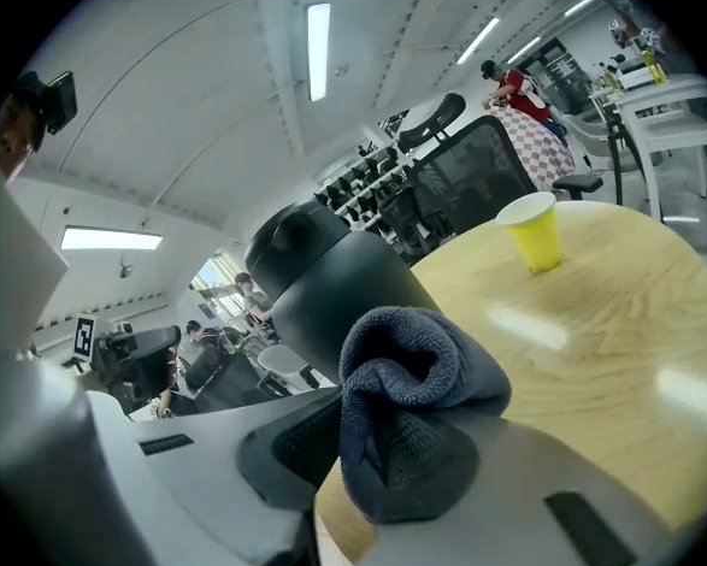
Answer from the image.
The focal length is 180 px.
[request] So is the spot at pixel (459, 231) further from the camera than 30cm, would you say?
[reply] Yes
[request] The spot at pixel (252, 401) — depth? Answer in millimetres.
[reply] Its depth is about 989mm.
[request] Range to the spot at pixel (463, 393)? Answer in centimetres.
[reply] 6.1cm.
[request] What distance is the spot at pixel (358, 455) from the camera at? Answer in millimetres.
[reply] Maybe 76mm.
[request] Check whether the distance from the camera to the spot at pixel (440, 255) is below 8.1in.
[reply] No
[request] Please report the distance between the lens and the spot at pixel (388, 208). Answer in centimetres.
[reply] 161.2cm or so.
